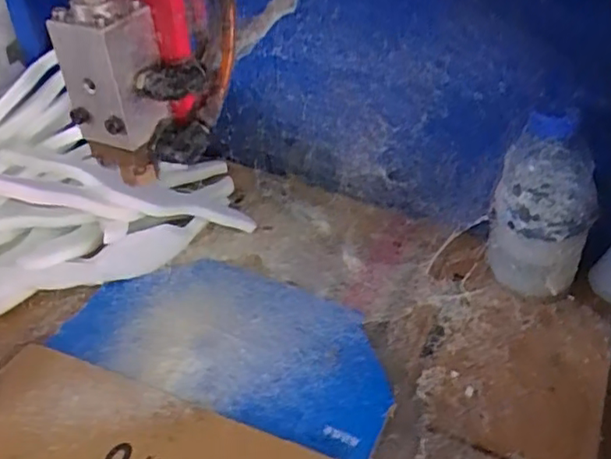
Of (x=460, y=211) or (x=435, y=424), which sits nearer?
(x=435, y=424)

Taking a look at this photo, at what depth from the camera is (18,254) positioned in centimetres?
55.0

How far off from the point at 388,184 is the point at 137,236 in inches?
10.53

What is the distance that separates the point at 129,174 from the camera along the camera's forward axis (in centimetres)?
32.4

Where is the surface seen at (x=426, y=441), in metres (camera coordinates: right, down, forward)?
(0.092, 0.161, 0.454)

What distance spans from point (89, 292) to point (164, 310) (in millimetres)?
75

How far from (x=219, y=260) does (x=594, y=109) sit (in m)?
0.368

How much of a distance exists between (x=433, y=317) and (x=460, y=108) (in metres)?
0.202

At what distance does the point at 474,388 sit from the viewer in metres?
0.490

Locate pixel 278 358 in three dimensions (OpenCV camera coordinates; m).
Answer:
(-0.022, 0.108, 0.503)

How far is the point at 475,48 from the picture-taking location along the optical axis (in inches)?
21.02

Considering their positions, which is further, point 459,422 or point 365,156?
point 365,156

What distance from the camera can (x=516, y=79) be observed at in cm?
53.7

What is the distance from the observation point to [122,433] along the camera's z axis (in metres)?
0.453

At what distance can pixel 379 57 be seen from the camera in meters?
0.591

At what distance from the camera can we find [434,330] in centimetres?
53.9

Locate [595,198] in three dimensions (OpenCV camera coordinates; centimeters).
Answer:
(24.6, -2.6, 50.5)

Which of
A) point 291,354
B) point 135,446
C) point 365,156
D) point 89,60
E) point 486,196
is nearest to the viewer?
point 89,60

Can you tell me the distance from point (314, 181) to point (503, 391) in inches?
12.21

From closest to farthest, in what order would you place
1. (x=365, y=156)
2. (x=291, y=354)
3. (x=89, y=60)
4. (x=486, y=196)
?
(x=89, y=60) < (x=291, y=354) < (x=486, y=196) < (x=365, y=156)

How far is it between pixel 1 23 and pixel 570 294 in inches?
26.61

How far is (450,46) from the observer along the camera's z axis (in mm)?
546

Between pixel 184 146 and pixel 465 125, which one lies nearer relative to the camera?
pixel 184 146
